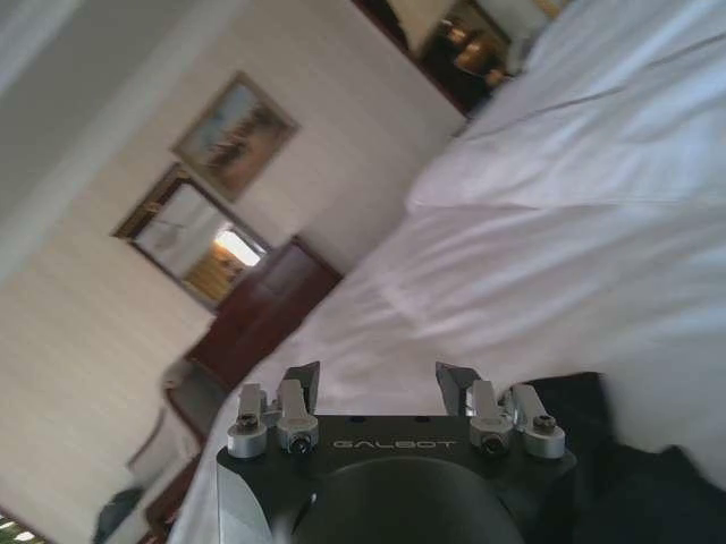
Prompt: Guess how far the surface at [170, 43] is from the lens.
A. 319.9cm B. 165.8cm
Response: A. 319.9cm

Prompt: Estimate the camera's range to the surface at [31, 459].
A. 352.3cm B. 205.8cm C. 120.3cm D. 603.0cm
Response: A. 352.3cm

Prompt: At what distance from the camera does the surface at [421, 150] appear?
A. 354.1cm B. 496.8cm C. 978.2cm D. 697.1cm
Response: A. 354.1cm

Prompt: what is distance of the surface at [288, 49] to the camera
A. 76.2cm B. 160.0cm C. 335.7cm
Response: C. 335.7cm

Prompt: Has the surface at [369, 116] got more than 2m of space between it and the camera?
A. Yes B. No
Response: A. Yes

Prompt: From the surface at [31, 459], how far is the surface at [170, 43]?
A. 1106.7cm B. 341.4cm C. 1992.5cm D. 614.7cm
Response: B. 341.4cm

